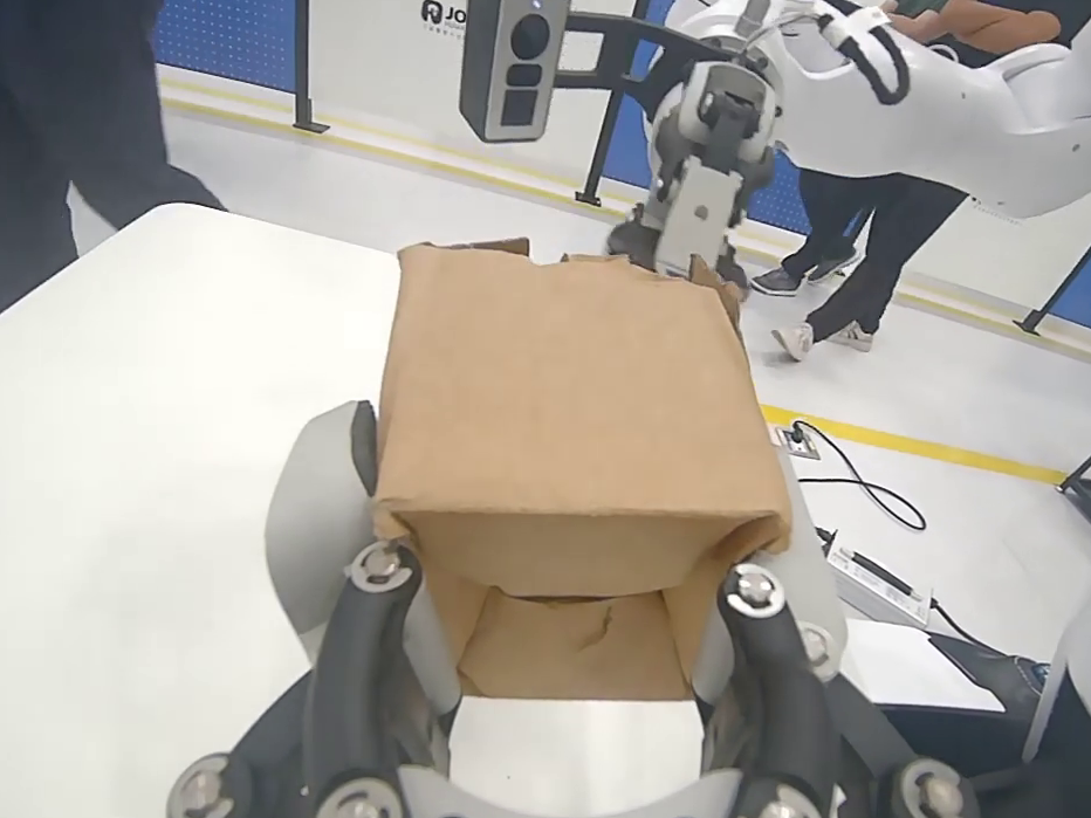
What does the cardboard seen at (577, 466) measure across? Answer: approximately 7.0 cm
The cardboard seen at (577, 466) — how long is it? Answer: approximately 10.1 cm
